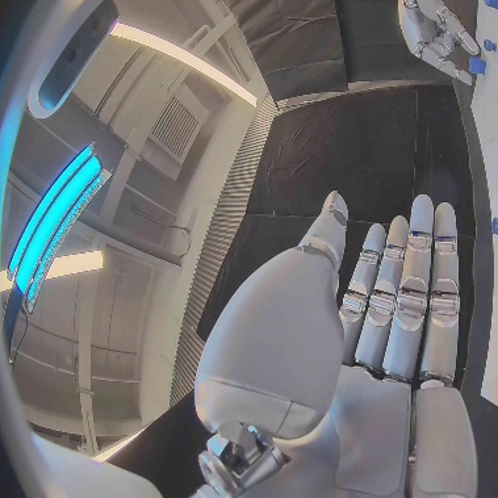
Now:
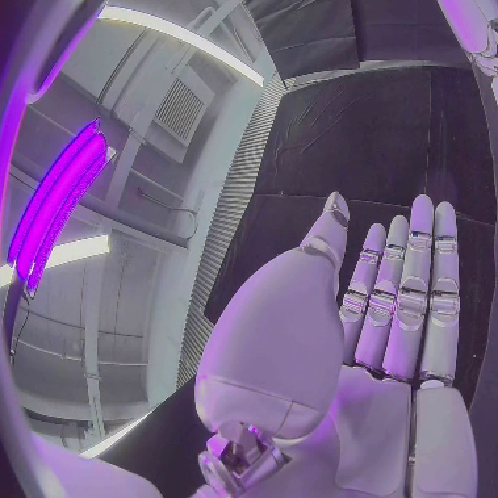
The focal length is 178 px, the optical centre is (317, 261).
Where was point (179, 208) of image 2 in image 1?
[173, 225]
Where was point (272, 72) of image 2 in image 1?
[265, 94]
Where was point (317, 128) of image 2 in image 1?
[307, 148]
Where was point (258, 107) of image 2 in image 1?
[251, 126]
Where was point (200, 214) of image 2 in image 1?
[193, 232]
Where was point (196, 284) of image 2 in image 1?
[189, 302]
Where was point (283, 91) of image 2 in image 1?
[275, 112]
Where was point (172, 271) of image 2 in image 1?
[166, 288]
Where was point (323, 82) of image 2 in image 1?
[315, 103]
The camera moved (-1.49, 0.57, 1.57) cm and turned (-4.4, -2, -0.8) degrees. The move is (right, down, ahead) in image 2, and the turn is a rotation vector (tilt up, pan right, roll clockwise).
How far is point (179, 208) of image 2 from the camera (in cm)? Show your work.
Match in image 1: (173, 225)
Lens distortion: too large to triangulate
Estimated depth ≈ 162.6 cm
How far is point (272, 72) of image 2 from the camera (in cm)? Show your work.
Match in image 1: (265, 94)
Lens distortion: too large to triangulate
Estimated depth ≈ 146.7 cm
